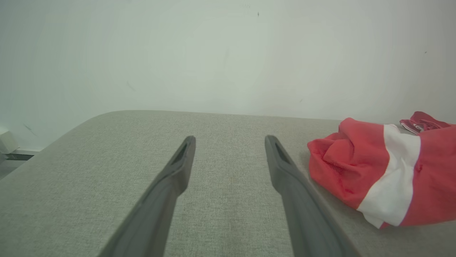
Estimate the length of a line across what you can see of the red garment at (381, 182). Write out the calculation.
True size ≈ 12.5 cm
Opposite edges: (381, 125), (381, 226)
Size in the image = 226 - 125 = 101 px
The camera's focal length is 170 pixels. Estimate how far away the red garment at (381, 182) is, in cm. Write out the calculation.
Distance = focal length × true size / size in the image = 170 × 12.5 / 101 = 21.0 cm
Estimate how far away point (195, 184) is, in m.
0.23
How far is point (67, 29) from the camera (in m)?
0.49
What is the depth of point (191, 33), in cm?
50.0
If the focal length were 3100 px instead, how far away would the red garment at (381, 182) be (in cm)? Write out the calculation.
Distance = focal length × true size / size in the image = 3100 × 12.5 / 101 = 383.7 cm
